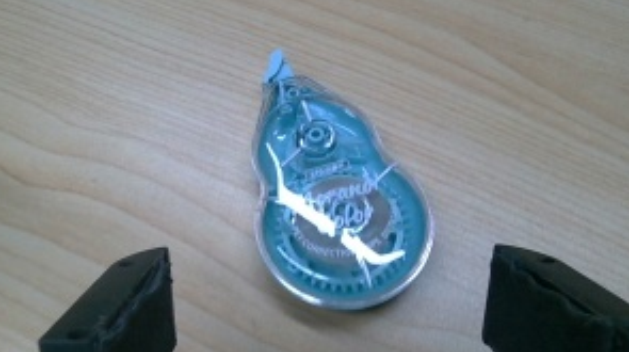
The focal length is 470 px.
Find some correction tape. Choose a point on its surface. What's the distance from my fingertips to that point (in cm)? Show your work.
Where the fingertips would meet: pixel (325, 267), depth ~ 11.2 cm
Correction tape: pixel (344, 229), depth ~ 13.3 cm
Ahead = object depth - fingertip depth = 13.3 - 11.2 = 2.1 cm
Right of the fingertips ~ 0.7 cm
Down from the fingertips ~ -1.0 cm
Total distance = sqrt(ahead**2 + right**2 + down**2) = sqrt(2.1**2 + 0.7**2 + (-1.0)**2) = 2.4 cm
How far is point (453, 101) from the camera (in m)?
0.167
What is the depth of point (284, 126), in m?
0.150
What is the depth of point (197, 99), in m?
0.172
